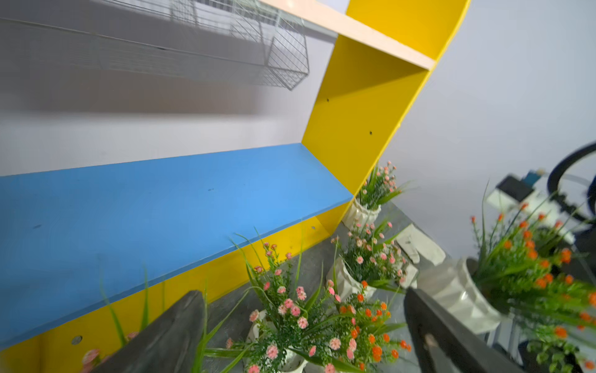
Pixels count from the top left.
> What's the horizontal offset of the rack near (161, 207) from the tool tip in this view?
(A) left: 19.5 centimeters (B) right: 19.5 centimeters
A
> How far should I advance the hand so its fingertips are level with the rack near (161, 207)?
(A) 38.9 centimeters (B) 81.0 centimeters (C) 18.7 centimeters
C
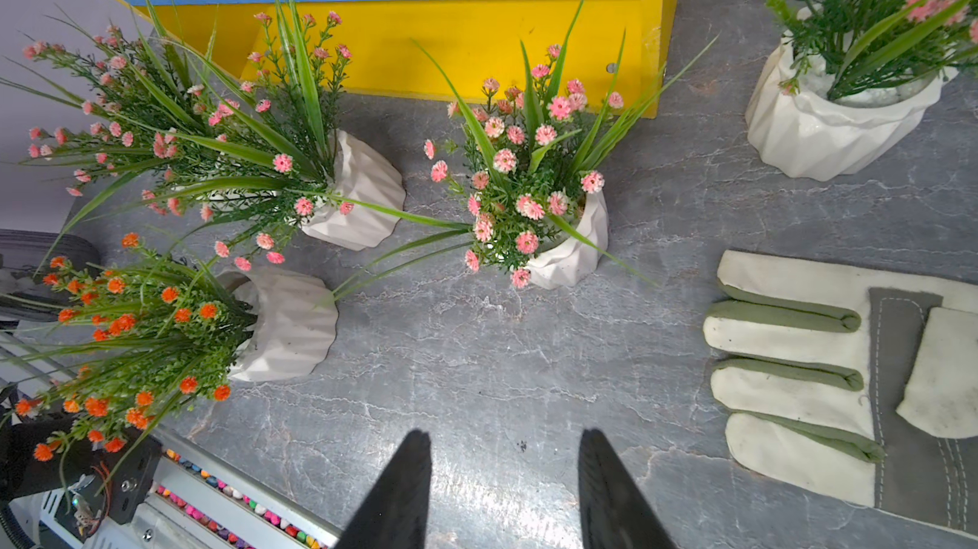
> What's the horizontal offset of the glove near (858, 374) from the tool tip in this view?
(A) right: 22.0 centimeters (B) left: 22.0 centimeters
A
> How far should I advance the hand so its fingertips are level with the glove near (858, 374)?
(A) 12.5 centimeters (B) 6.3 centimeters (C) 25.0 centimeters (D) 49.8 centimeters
A
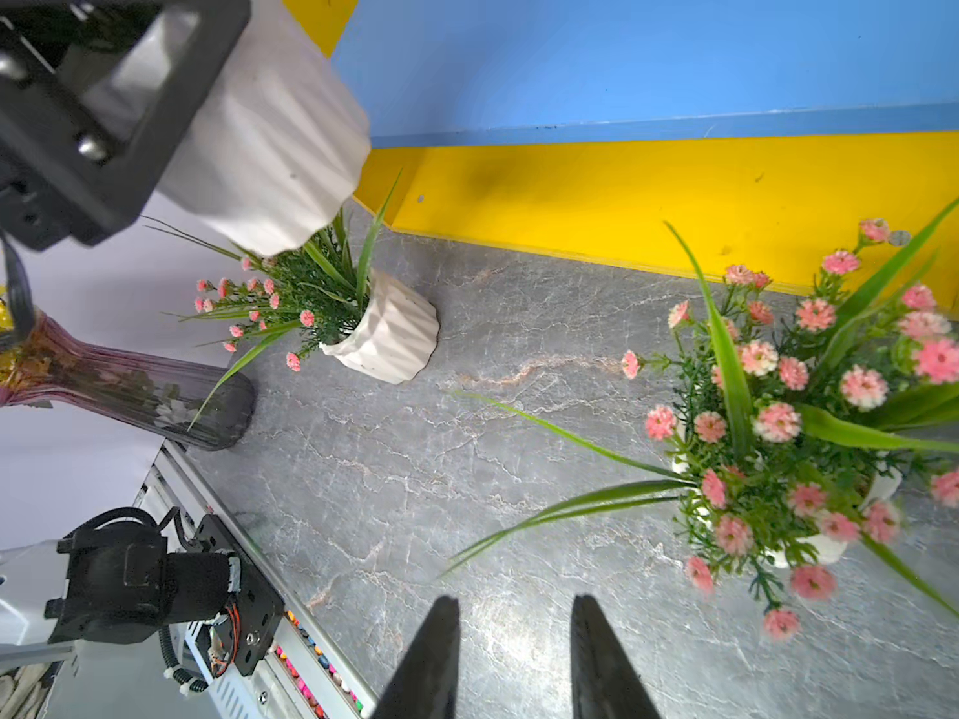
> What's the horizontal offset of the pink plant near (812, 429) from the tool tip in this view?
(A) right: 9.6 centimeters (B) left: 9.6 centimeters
A
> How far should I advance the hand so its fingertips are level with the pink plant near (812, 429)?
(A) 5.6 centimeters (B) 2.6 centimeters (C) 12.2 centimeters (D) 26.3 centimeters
A
